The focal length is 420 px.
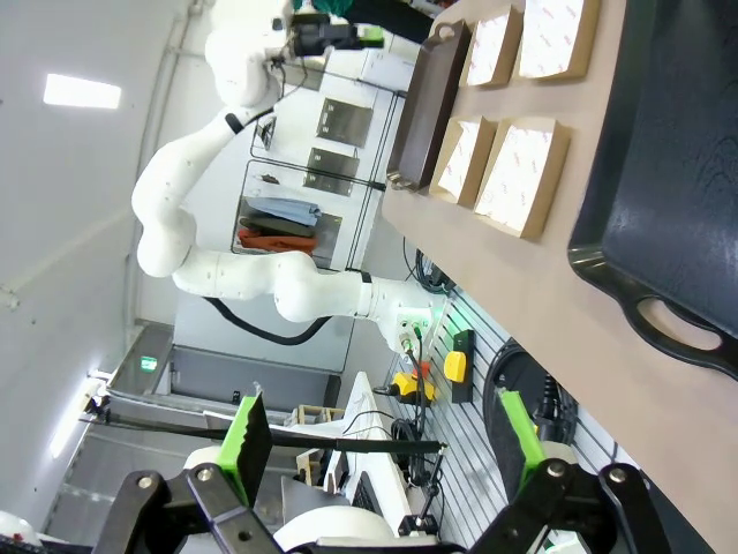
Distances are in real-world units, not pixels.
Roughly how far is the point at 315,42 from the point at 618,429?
73.3 cm

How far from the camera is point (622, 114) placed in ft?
1.056

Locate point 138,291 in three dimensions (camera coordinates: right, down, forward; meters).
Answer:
(-2.707, 0.053, 4.292)

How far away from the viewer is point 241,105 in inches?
28.34

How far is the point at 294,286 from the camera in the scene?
3.027 feet

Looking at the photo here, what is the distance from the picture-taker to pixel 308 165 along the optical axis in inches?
164.48

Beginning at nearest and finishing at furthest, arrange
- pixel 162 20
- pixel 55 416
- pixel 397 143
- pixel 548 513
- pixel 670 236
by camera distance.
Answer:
pixel 548 513
pixel 670 236
pixel 397 143
pixel 55 416
pixel 162 20

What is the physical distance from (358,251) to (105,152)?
9.070 ft

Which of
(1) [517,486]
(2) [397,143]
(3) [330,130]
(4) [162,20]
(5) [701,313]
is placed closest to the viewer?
(1) [517,486]

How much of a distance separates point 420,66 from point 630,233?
87.7 cm

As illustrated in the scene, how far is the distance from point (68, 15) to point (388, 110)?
314.7cm

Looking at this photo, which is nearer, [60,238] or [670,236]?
[670,236]

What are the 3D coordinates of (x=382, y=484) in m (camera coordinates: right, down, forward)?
(0.019, 0.500, 0.984)

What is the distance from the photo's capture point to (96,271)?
3.083 meters

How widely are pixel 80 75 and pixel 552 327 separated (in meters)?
2.989

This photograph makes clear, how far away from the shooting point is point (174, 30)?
3.252 m

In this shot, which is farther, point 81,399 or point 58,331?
point 81,399

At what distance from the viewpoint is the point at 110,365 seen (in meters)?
3.619

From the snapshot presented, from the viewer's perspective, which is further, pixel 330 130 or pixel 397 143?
pixel 330 130

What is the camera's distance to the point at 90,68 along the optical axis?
6.842 feet

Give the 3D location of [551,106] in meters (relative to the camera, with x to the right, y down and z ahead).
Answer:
(0.220, -0.224, 0.456)

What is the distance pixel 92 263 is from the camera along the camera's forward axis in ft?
9.811

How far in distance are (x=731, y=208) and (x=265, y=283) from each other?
0.880 metres
